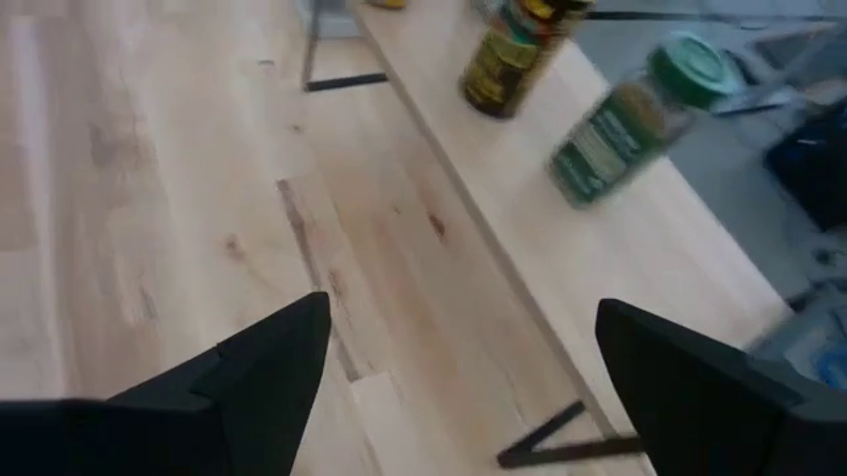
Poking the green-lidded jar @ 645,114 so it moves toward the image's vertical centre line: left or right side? right
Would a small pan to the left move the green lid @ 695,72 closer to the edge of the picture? yes
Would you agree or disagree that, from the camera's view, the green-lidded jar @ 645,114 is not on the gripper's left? agree
